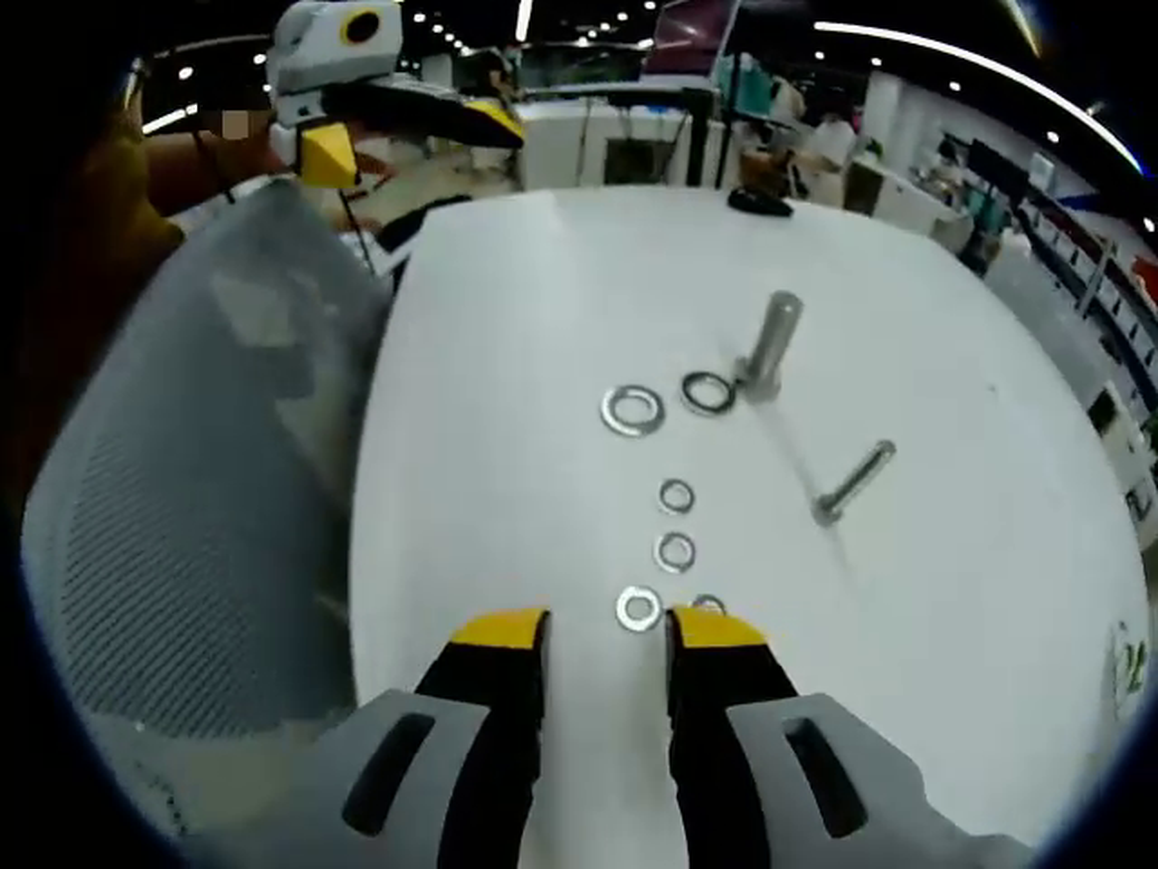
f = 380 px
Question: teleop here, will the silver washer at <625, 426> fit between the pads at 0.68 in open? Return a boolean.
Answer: false

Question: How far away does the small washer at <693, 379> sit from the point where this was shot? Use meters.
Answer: approx. 0.225 m

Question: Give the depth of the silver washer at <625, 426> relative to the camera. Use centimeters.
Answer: approx. 20.3 cm

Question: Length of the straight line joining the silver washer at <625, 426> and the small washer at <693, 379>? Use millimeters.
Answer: approx. 58 mm

